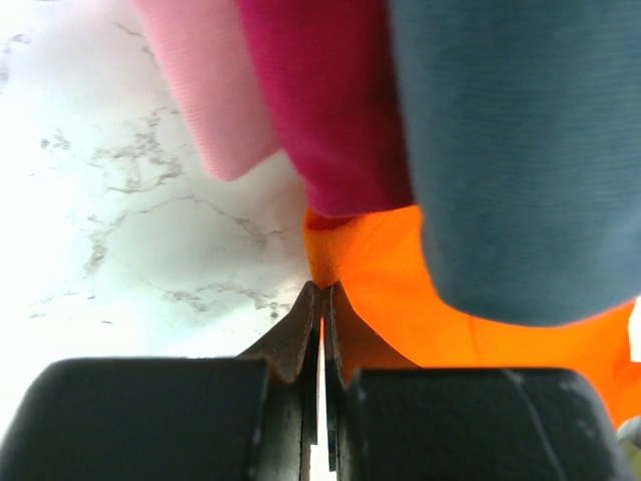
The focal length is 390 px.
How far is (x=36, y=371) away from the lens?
0.120 meters

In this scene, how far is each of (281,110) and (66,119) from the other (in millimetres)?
80

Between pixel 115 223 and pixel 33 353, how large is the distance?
0.047m

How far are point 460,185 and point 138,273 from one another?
0.371 feet

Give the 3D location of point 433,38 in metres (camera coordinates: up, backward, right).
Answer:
(0.020, -0.038, 0.011)

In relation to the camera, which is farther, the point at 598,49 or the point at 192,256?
the point at 192,256

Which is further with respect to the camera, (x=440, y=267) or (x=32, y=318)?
(x=32, y=318)

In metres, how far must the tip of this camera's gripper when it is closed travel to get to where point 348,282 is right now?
0.014

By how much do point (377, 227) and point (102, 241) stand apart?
94mm

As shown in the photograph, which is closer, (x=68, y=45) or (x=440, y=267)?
(x=440, y=267)

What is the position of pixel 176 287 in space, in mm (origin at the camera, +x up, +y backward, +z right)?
(-16, -136, -52)

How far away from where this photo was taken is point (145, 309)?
5.22 inches

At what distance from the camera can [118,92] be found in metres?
0.108

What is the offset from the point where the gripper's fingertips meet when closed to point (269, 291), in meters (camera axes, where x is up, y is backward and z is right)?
(-0.001, -0.008, -0.021)

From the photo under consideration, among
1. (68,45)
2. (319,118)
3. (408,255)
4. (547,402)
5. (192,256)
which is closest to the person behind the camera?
(547,402)

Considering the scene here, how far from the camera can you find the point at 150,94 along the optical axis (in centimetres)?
11.2

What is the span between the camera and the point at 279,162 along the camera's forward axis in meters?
0.141

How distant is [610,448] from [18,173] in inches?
5.11

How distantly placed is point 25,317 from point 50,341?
11mm

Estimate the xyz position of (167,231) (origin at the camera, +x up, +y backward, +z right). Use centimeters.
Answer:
(0.3, -12.8, -5.2)

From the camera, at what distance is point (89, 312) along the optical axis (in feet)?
0.403

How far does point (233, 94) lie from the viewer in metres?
0.062

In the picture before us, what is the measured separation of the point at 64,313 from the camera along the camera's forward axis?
11.9cm

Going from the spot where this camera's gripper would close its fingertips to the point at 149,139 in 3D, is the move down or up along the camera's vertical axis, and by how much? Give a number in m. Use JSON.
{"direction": "up", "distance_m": 0.049}

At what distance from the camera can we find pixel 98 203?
0.114m

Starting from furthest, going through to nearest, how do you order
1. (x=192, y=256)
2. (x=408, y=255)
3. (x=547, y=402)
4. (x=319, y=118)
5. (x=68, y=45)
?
1. (x=408, y=255)
2. (x=192, y=256)
3. (x=68, y=45)
4. (x=319, y=118)
5. (x=547, y=402)

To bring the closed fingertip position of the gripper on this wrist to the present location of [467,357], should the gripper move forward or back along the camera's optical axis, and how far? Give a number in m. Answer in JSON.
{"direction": "forward", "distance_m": 0.075}
